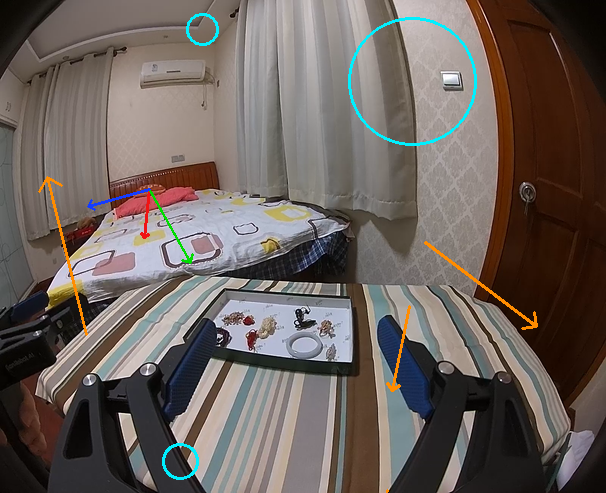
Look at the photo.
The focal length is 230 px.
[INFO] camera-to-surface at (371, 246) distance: 1153 mm
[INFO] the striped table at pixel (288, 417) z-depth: 295 mm
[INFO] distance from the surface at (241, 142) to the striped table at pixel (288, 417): 1965 mm
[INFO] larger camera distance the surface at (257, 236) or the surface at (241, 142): the surface at (241, 142)
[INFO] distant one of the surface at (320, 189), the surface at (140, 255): the surface at (320, 189)
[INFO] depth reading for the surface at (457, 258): 783 mm
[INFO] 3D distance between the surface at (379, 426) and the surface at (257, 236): 896 mm
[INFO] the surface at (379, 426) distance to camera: 264 mm
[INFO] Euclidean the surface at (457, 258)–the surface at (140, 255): 1307 mm
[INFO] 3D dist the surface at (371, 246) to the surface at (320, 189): 396 mm
